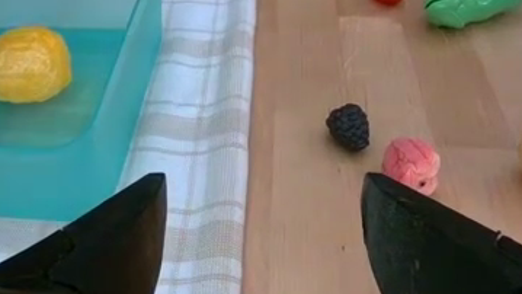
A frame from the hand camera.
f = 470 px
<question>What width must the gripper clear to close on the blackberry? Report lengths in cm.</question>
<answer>2.2</answer>
